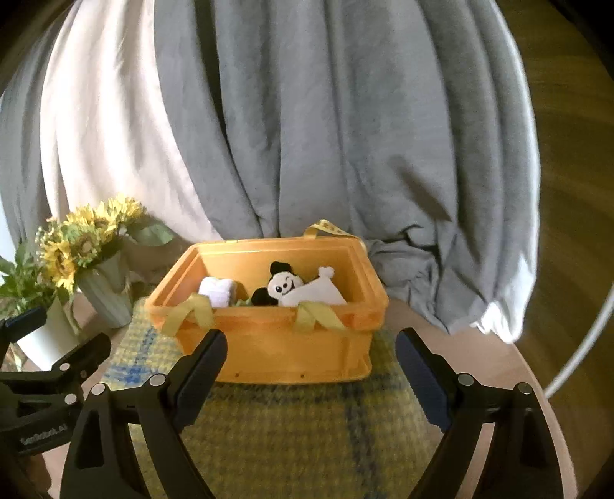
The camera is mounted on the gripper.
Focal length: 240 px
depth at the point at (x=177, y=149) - 0.426 m
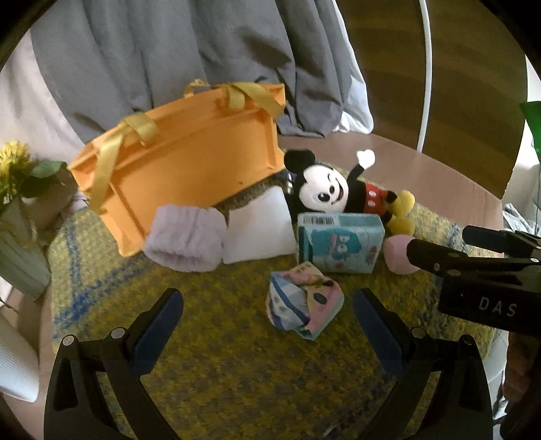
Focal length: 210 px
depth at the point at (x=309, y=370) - 0.125 m
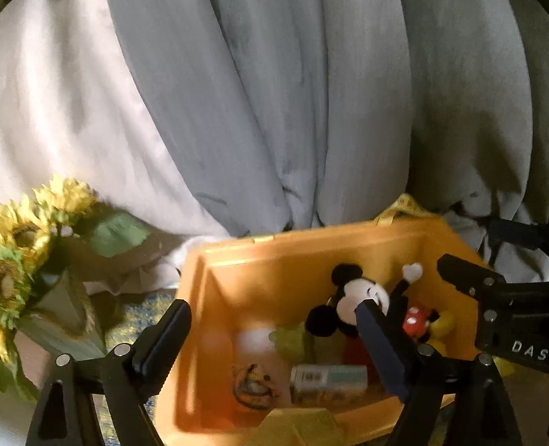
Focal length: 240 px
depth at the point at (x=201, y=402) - 0.119 m
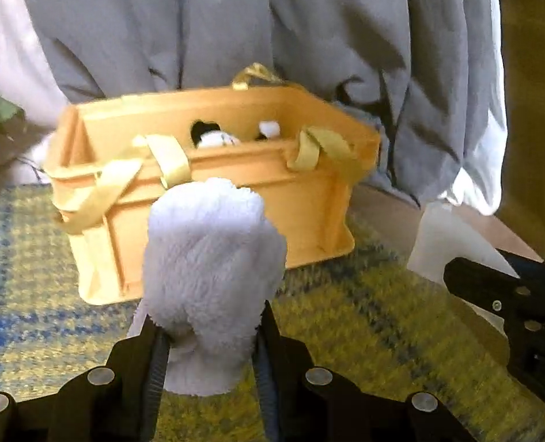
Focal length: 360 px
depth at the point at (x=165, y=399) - 0.229 m
